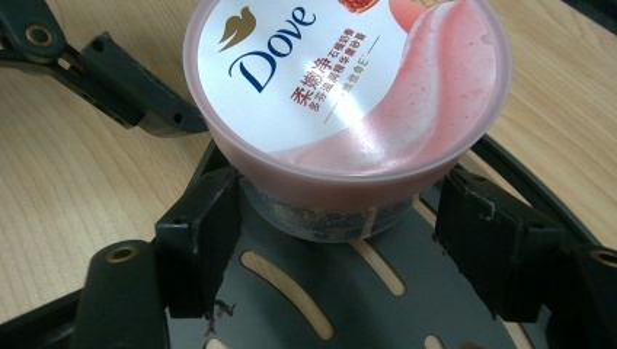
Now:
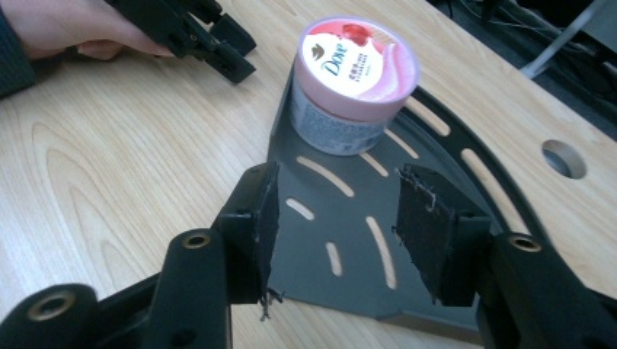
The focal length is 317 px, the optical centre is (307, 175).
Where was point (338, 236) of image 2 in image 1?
out of view
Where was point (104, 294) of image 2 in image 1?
out of view
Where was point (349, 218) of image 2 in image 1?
out of view
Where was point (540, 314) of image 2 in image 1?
on the gripper
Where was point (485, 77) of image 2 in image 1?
[597, 81]
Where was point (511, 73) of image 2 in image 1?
out of view
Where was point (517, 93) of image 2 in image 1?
out of view
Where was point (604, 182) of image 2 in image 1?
out of view
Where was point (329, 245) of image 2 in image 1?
out of view
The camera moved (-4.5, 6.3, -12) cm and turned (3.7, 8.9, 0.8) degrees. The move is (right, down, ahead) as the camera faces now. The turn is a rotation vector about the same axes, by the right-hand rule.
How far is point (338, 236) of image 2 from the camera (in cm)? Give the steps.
Same point in image 1: out of view, so can't triangulate
Estimated depth ≈ 24.1 cm
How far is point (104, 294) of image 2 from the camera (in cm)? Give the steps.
Same point in image 1: out of view, so can't triangulate
Estimated depth ≈ 19.2 cm
